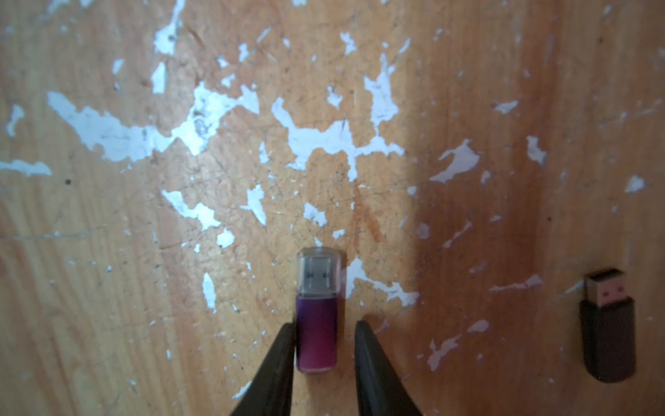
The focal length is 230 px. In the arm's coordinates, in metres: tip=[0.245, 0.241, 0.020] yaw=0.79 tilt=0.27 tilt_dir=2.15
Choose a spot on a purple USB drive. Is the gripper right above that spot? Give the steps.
Purple USB drive: at (316, 335)
Spot straight below the gripper: (327, 336)
Gap right in the picture ~ -0.004 m
Gap up in the picture ~ 0.001 m
Picture right, in the arm's axes = (cos(yaw), sin(yaw)) = (cos(0.79), sin(0.79)) = (0.704, 0.710)
Picture up, in the arm's axes = (-sin(yaw), cos(yaw)) = (-0.710, 0.704)
Move = gap right * picture right + gap up * picture up = -0.004 * (0.704, 0.710) + 0.001 * (-0.710, 0.704) = (-0.004, -0.002) m
Target = tip + move = (0.245, 0.241) + (-0.004, -0.002) = (0.241, 0.239) m
Distance to move = sqrt((-0.004)**2 + (-0.002)**2) = 0.004 m
Lined up (within 0.02 m)? 0.004 < 0.02, so yes
